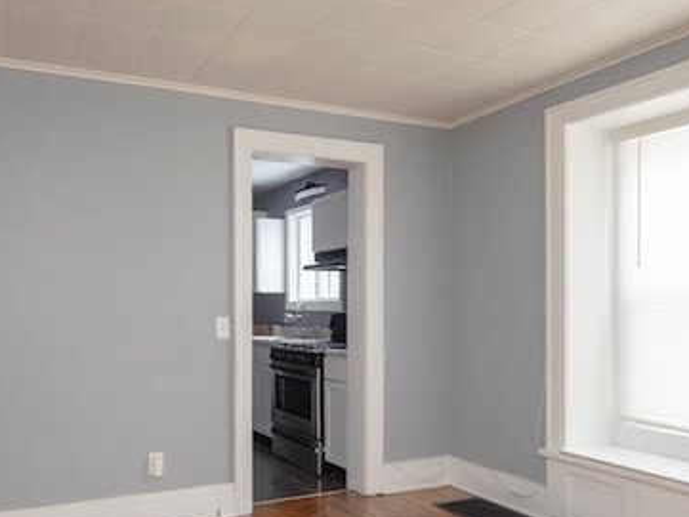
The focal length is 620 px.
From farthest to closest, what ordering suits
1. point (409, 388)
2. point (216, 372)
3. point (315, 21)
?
point (409, 388) > point (216, 372) > point (315, 21)

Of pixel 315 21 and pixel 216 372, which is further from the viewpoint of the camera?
pixel 216 372

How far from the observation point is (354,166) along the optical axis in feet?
13.7

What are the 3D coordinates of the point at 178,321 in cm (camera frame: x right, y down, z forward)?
(-95, 36, 342)

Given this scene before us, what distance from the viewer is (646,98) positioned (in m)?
3.29

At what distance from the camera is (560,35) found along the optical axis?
3091 millimetres

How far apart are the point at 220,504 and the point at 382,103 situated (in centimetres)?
263

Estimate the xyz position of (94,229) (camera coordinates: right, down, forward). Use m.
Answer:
(-1.36, -0.16, 3.20)

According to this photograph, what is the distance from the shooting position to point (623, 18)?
9.64 ft

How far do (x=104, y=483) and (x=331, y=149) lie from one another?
239 cm

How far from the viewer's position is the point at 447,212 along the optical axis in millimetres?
4501

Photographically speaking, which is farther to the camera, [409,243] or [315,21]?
[409,243]

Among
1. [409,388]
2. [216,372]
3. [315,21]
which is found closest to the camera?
[315,21]

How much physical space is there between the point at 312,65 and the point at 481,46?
844mm

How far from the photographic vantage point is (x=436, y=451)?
14.4ft

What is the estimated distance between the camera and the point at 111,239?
325cm

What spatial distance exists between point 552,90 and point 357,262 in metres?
1.54

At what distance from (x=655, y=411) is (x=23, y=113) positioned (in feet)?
12.3

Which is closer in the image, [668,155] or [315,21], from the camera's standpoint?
[315,21]

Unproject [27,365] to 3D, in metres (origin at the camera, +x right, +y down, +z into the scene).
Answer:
(-1.64, 0.55, 2.98)

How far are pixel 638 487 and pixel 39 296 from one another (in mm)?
3147

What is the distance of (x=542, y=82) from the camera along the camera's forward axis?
3.77m

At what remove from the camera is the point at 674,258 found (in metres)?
3.53
